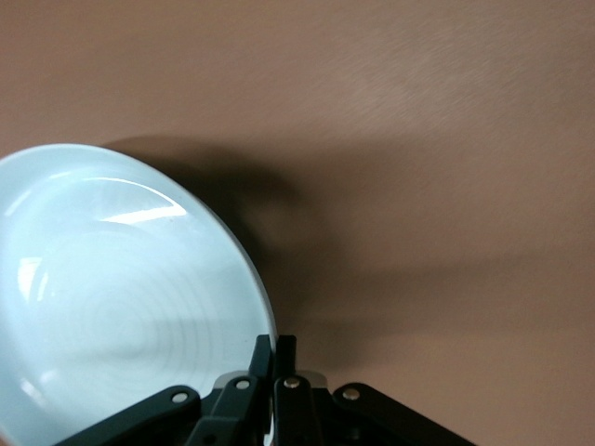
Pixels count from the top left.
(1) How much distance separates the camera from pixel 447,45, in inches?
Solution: 5.8 inches
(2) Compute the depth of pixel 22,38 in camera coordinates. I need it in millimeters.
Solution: 166 millimeters
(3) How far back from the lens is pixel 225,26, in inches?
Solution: 6.1 inches
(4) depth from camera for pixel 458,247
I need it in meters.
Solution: 0.166 meters
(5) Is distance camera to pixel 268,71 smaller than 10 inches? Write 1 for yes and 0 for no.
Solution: 1
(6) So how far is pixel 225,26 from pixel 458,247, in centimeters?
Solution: 14.4 centimeters
